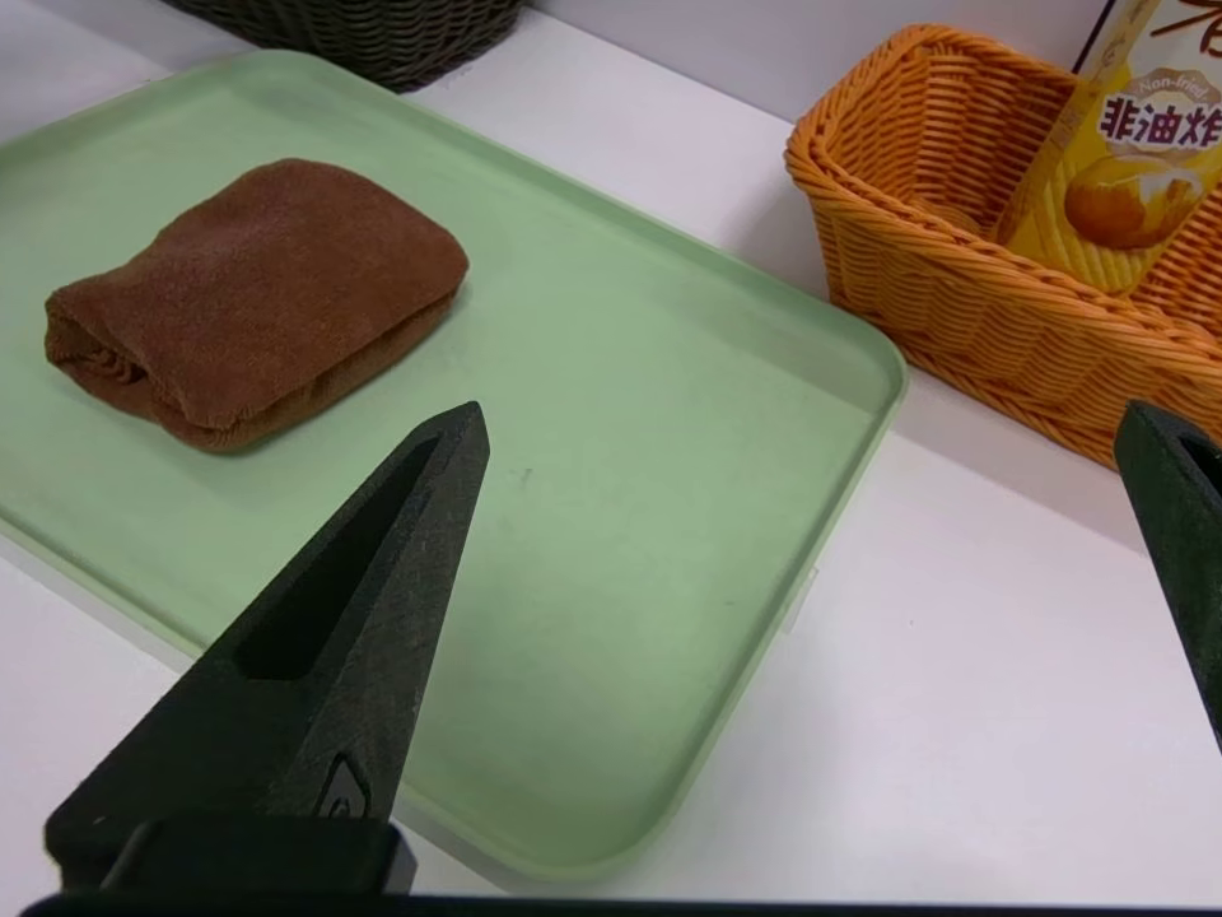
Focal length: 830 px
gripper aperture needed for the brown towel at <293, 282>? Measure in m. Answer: About 0.084 meters, judging by the image.
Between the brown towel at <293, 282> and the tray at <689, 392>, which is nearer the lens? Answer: Looks like the brown towel.
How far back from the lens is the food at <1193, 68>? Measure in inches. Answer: Approximately 11.1 inches.
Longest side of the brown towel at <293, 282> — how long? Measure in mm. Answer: around 126 millimeters
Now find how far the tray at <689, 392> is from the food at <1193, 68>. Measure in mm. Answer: I'd say 216 millimeters.
